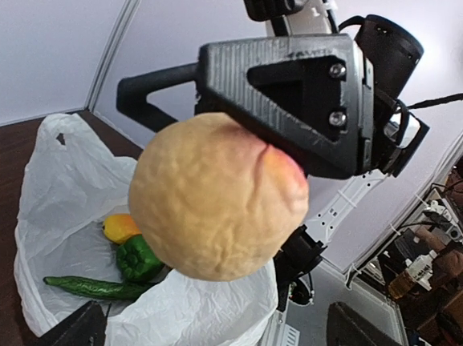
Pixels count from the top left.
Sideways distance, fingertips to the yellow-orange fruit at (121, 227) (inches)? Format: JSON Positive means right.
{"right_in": -6.2}
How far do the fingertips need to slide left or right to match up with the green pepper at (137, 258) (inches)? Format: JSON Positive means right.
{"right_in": -4.6}
